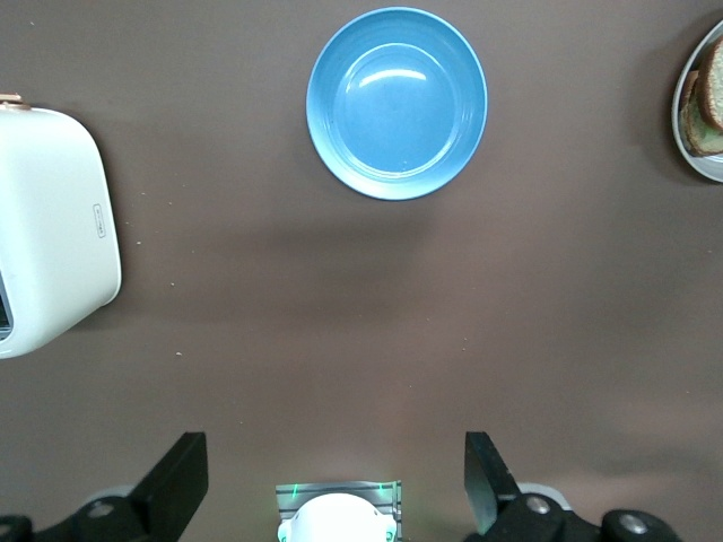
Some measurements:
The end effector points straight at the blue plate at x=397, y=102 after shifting forty-five millimetres right and two hundred twenty-eight millimetres up.
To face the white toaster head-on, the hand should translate two hundred eighty-six millimetres left and eighty-two millimetres up.
